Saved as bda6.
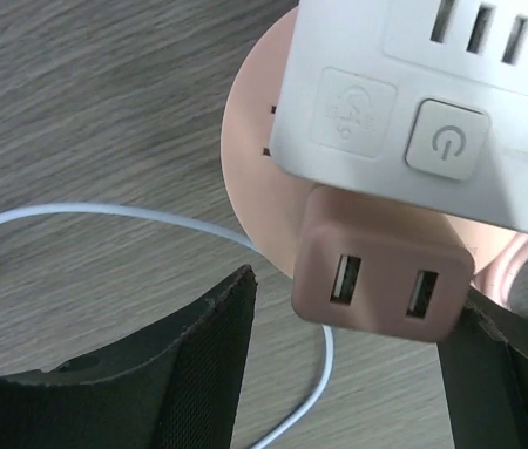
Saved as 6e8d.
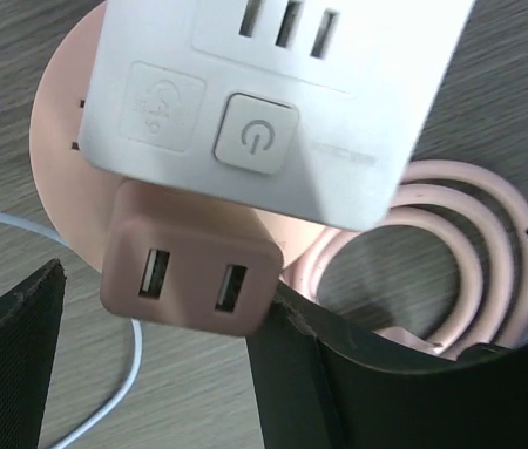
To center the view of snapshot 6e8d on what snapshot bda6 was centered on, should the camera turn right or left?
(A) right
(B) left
B
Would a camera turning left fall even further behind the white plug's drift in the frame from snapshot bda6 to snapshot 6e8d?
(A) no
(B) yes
A
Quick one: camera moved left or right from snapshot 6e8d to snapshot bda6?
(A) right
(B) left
B
